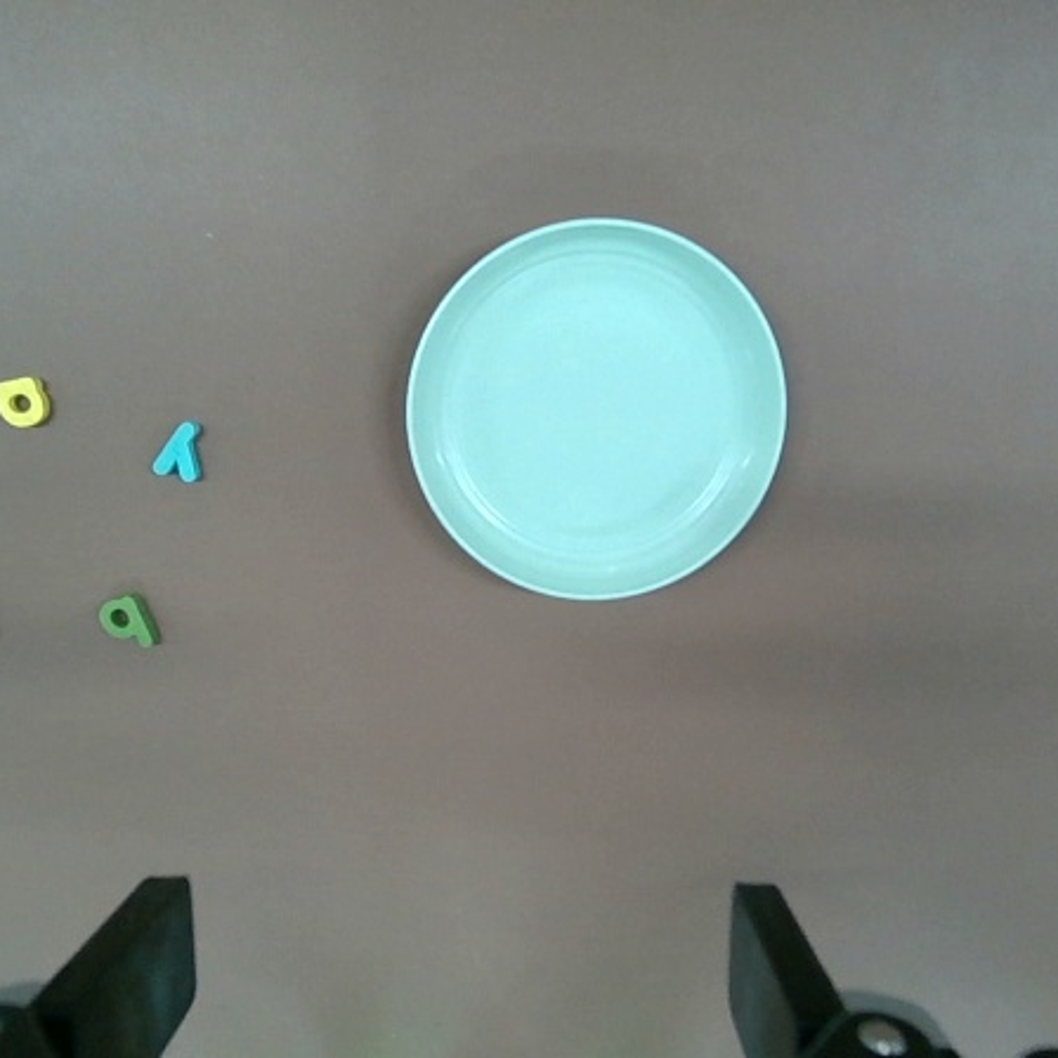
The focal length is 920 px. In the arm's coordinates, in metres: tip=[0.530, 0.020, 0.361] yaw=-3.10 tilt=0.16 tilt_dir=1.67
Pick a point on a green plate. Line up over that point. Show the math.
Green plate: at (596, 409)
Spot straight below the gripper: (497, 499)
Offset right in the picture: about 0.054 m
Offset up in the picture: about 0.049 m
Picture right, in the arm's axes = (cos(yaw), sin(yaw)) = (cos(-3.10), sin(-3.10)) = (-0.999, -0.042)
Picture up, in the arm's axes = (-sin(yaw), cos(yaw)) = (0.042, -0.999)
Move = offset right * picture right + offset up * picture up = 0.054 * (-0.999, -0.042) + 0.049 * (0.042, -0.999) = (-0.052, -0.051) m
Target = tip + move = (0.530, 0.020) + (-0.052, -0.051) = (0.478, -0.031) m
Length of the move = sqrt((-0.052)^2 + (-0.051)^2) = 0.073 m
Lined up before moving (within 0.02 m)? 0.073 >= 0.02, so no
